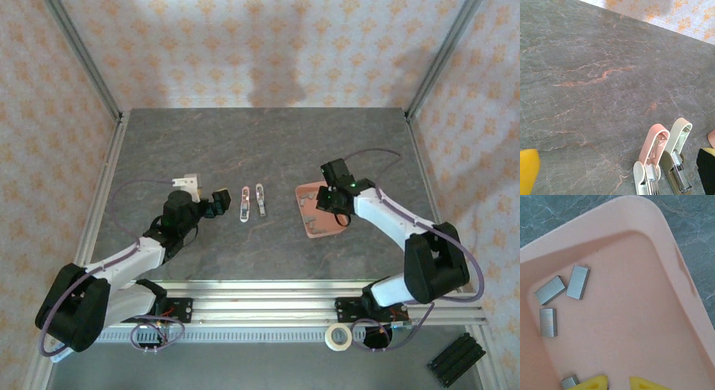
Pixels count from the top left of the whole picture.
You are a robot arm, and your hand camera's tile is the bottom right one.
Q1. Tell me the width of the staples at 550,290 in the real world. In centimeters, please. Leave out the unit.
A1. 1.4

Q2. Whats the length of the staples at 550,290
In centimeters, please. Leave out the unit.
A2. 2.6

